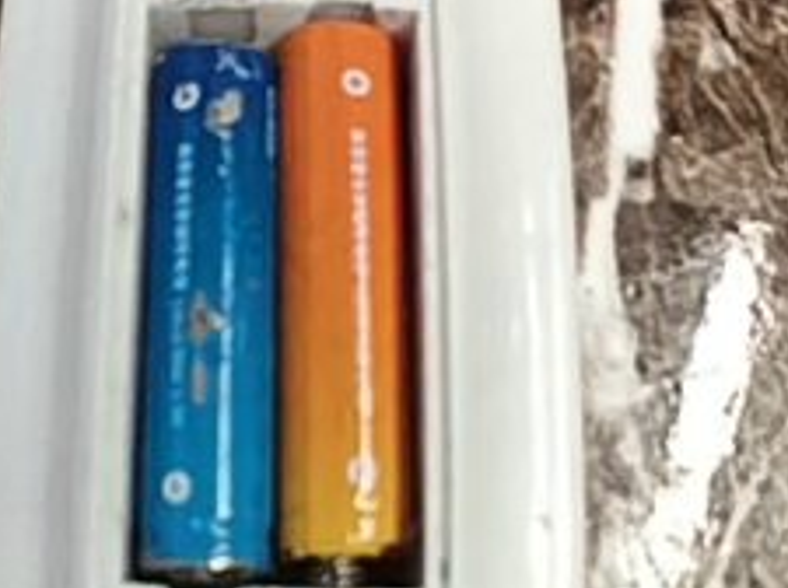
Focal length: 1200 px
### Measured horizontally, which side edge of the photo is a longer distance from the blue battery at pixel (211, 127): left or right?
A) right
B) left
A) right

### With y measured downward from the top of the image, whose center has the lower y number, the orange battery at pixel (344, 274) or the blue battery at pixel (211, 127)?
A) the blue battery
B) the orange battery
A) the blue battery

